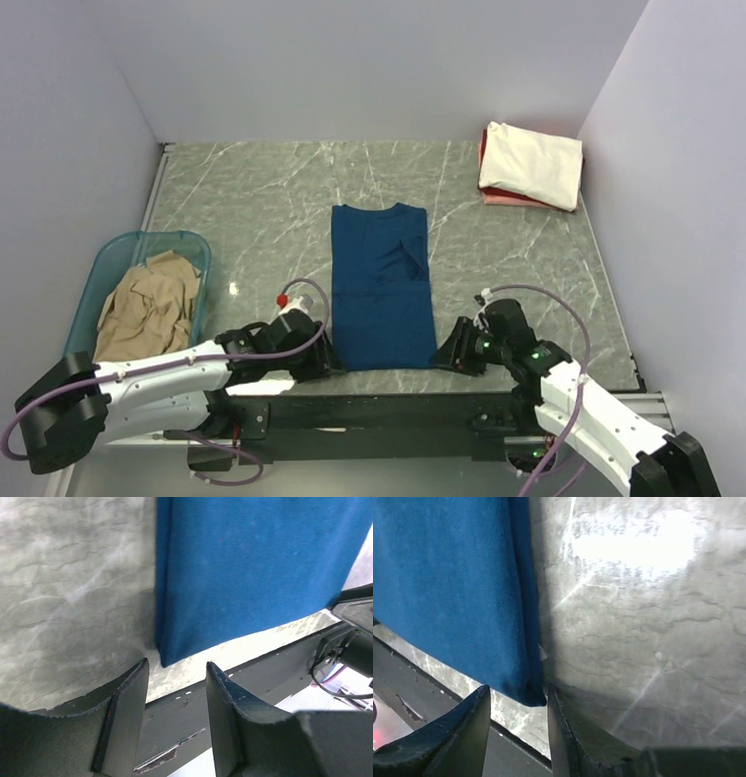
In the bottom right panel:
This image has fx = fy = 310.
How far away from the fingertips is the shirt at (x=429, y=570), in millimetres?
83
